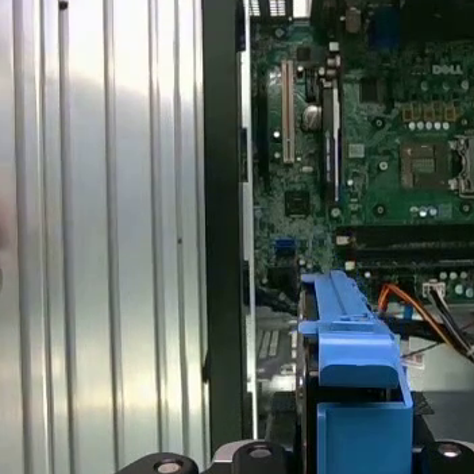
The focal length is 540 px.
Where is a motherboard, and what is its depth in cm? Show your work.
Pixel: (396, 153)
Endpoints: (388, 282), (396, 44)
Span in pixels = sqrt((396 - 388)**2 + (282 - 44)**2) = 238 px
True span ~ 20.5 cm
Distance = focal length * true span / span in pixels = 540 * 20.5 / 238 = 46.5 cm
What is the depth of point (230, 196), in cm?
30.3
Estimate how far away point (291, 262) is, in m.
0.457
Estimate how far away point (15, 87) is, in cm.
47.4
